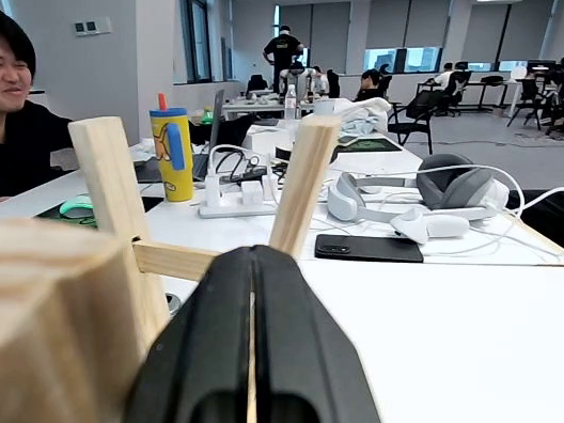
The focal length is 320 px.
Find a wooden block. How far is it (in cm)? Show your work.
Position in the image: (294, 223)
Opposite edges: (285, 178), (318, 188)
Size in the image = sqrt((318 - 285)^2 + (188 - 178)^2) = 34 px
True size: about 1.8 cm
Depth = focal length * true size / size in the image = 320 * 1.8 / 34 = 16.9 cm
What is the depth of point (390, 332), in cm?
35.2
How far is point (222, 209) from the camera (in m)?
0.673
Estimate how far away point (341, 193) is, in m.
0.640
